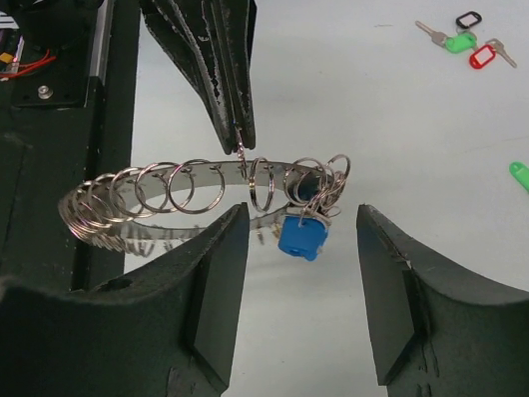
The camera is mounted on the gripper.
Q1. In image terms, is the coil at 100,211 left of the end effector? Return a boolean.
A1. True

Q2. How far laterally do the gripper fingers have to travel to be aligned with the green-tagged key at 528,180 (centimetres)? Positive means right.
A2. 24.9

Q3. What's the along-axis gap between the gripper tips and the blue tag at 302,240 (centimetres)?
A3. 0.9

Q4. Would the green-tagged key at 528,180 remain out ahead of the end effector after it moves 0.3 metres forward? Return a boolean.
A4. False

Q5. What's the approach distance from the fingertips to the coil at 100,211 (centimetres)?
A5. 0.5

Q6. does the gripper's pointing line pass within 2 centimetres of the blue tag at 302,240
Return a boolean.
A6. False

